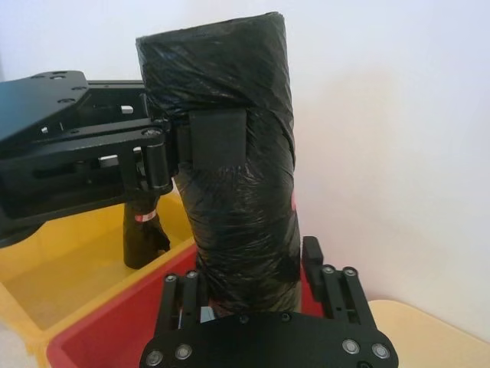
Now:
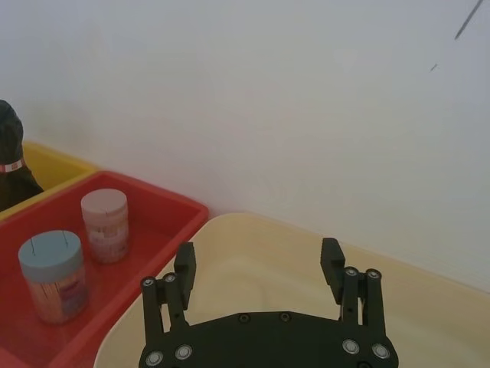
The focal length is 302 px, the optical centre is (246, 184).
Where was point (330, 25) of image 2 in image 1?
out of view
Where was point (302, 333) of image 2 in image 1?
on the gripper
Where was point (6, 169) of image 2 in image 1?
[143, 219]
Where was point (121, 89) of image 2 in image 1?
hidden
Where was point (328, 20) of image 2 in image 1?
out of view
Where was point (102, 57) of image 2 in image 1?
hidden
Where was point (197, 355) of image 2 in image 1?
on the gripper
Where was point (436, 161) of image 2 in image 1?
out of view
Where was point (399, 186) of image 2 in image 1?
out of view
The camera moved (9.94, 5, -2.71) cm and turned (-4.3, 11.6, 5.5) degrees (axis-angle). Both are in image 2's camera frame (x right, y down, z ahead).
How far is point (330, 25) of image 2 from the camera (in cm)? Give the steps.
In image 1: out of view, so can't triangulate
Depth by eye ≈ 26.2 cm
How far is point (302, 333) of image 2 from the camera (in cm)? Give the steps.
In image 1: it moves with the camera, so can't triangulate
Depth by eye ≈ 10.7 cm
